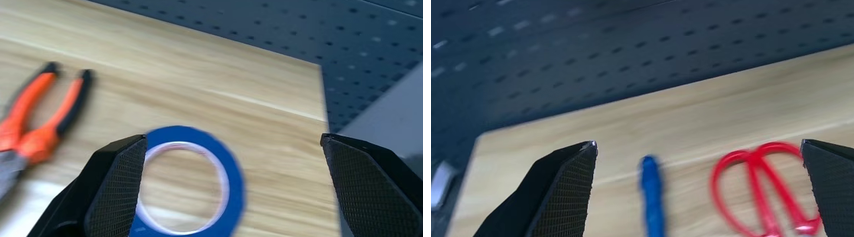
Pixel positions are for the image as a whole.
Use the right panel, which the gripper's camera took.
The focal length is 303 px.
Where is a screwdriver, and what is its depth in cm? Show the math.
Position in the image: (653, 209)
Edge pixels: (645, 230), (665, 228)
Size in pixels = √((665 − 645)² + (230 − 228)²) = 20 px
Physical size ≈ 1.6 cm
Distance from the camera = focal length × physical size / size in pixels = 303 × 1.6 / 20 = 24.2 cm
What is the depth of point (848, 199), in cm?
7.8
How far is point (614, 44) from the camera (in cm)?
28.9
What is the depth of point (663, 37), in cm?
28.9
